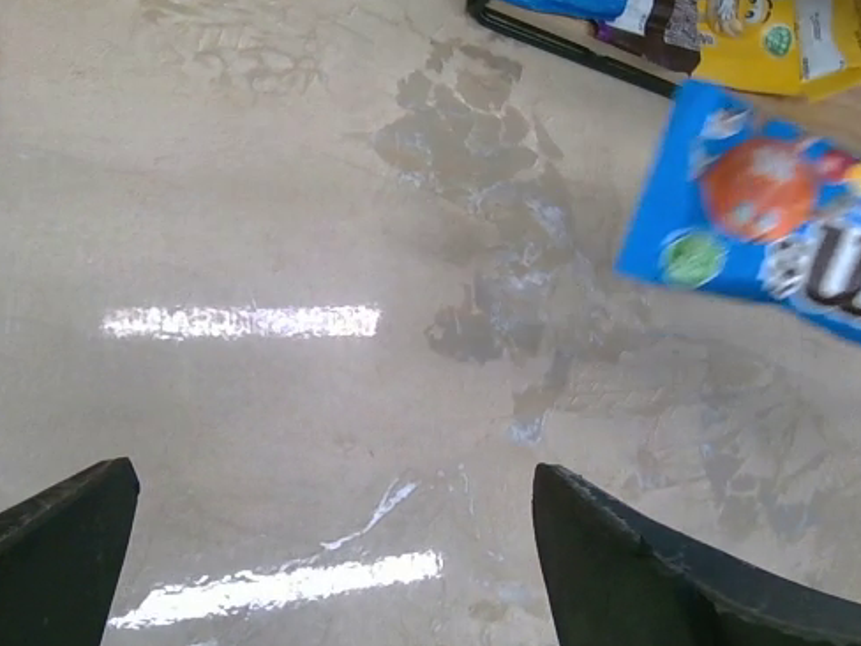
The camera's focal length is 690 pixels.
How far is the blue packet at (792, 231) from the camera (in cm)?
21.0
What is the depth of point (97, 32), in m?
0.25
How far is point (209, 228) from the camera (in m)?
0.26
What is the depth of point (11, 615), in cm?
9.6
